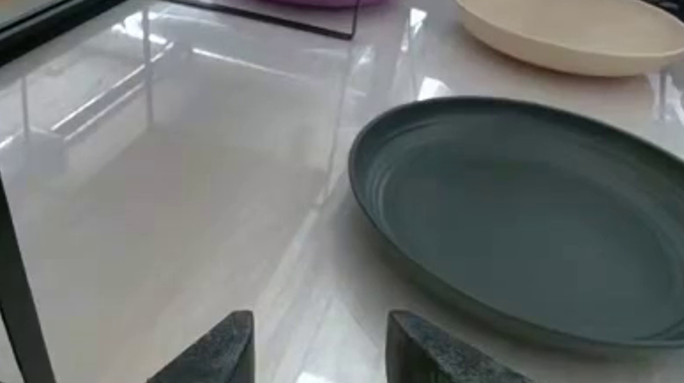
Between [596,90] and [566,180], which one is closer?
[566,180]

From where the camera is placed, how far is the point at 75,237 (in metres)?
0.270

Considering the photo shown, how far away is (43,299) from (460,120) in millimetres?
265

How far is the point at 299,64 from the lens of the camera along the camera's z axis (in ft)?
1.530

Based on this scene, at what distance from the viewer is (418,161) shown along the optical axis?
1.162 feet

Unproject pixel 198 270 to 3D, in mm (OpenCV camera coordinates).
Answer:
(-68, 38, 264)

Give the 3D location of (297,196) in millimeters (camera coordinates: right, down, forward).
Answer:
(-26, 3, 325)

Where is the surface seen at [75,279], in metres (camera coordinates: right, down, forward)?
(-0.122, 0.040, 0.247)

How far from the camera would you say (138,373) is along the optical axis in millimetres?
212

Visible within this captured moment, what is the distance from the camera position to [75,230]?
27.4cm

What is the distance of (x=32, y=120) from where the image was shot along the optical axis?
1.154 ft

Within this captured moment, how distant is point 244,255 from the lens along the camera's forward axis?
0.915ft

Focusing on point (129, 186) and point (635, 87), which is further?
point (635, 87)

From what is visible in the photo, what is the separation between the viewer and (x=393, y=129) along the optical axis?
0.354 m

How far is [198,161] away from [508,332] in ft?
0.652

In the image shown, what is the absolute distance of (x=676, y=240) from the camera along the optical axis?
32.1 cm

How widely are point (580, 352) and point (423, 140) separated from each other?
164 millimetres

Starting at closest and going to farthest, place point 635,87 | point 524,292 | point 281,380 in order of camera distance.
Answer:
point 281,380, point 524,292, point 635,87

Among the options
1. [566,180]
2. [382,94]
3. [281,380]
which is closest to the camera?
[281,380]

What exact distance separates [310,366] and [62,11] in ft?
1.277

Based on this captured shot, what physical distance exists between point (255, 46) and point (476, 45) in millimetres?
200

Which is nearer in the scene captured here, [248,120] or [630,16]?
[248,120]

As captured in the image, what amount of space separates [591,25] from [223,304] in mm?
475
